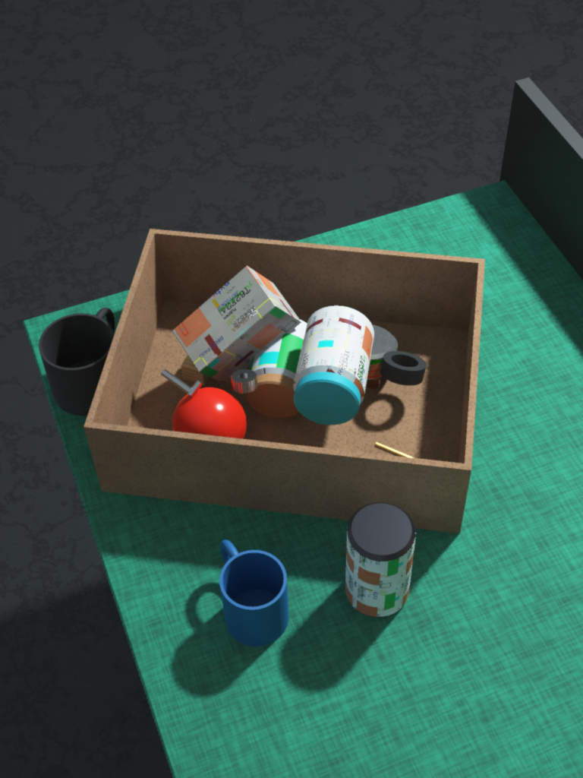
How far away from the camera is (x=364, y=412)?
1.319m

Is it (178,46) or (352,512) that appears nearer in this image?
(352,512)

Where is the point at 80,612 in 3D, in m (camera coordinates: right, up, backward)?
(-0.361, -0.383, -1.927)

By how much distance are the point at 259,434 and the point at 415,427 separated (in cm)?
18.1

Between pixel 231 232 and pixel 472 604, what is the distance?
1497 mm

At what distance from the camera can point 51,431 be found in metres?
2.172

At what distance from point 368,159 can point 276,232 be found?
1.070 feet

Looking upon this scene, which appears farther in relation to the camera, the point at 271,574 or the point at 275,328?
the point at 275,328

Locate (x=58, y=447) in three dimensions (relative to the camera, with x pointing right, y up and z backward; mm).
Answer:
(-444, -111, -2148)

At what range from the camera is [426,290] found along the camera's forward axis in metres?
1.353

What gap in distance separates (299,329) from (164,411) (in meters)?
0.187

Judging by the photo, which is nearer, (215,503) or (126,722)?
(215,503)

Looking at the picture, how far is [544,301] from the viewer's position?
56.19 inches

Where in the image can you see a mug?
(77, 350)

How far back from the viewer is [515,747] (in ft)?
3.505

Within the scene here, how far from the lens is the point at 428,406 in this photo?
132.3 cm

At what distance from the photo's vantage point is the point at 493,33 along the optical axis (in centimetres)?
295.7

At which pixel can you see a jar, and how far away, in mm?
(333, 365), 1181 mm

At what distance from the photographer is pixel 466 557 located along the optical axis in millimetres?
1198
